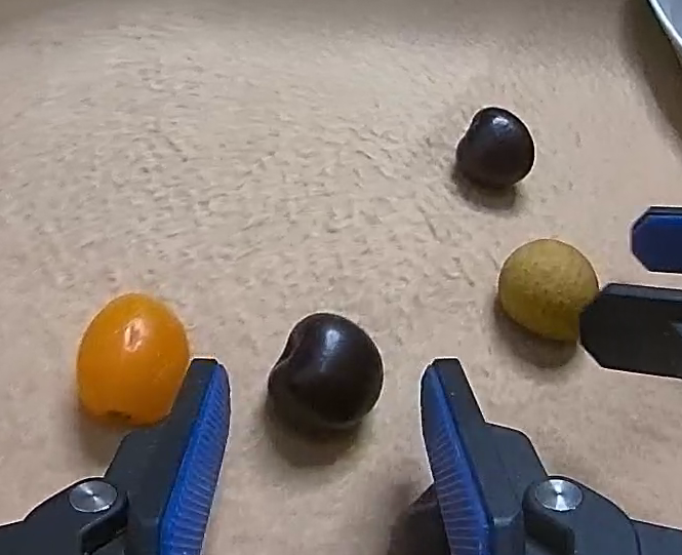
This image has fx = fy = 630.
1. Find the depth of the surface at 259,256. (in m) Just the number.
0.16
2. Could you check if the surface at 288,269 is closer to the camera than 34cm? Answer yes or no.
Yes.
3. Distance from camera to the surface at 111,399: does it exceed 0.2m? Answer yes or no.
No.
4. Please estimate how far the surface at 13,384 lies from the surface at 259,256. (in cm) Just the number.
7
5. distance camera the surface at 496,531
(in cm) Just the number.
8
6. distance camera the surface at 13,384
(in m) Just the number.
0.13
